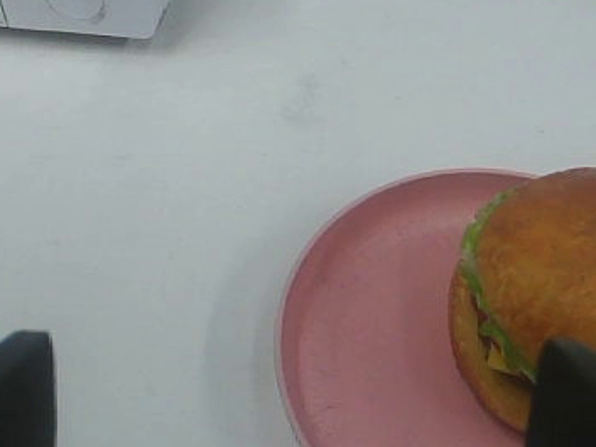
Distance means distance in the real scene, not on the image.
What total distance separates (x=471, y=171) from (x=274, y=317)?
0.131 metres

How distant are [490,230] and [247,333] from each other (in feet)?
0.421

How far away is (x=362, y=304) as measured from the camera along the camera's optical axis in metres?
0.417

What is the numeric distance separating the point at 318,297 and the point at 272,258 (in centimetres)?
3.6

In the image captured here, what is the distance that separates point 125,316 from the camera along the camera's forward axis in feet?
1.357

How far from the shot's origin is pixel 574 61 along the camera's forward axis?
0.535 metres

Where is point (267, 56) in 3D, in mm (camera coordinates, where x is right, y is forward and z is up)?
(-19, 529, 106)

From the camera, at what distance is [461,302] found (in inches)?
15.45

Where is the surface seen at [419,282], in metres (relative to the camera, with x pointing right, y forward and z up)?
(0.061, 0.426, -0.030)

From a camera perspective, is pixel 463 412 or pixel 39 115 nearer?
pixel 463 412

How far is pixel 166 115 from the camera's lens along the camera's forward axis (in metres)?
0.496

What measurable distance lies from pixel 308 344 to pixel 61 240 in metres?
0.142

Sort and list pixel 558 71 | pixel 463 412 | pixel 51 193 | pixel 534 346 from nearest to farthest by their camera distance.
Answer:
pixel 534 346, pixel 463 412, pixel 51 193, pixel 558 71

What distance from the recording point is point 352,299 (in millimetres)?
418

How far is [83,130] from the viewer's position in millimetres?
488

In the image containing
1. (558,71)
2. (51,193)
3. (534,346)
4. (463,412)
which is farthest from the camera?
(558,71)

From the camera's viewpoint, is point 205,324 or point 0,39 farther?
point 0,39

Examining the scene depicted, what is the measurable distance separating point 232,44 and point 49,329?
8.73 inches

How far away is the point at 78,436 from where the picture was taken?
378 mm

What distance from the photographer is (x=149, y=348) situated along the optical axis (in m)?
0.403

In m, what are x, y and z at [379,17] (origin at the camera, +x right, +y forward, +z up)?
(0.054, 0.556, 0.138)

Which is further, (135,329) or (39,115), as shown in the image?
(39,115)

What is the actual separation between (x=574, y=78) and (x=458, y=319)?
21.5 centimetres
